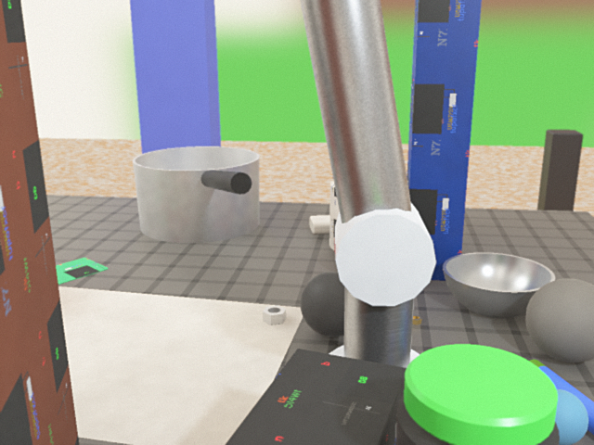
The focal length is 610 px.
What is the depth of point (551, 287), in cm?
48.2
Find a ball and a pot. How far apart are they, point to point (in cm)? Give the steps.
Ball: at (563, 320), depth ≈ 46.2 cm
Pot: at (190, 197), depth ≈ 76.0 cm
Difference across the image ≈ 35.1 cm
Depth difference = 76.0 - 46.2 = 29.8 cm
Straight-line distance = √(difference across the image² + depth difference²) = √(35.1² + 29.8²) = 46.0 cm
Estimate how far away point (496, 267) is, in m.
0.62
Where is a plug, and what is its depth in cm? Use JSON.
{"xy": [319, 224], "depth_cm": 80.2}
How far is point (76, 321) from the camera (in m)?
0.57
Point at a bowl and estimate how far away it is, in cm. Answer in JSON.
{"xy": [497, 278], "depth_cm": 62.0}
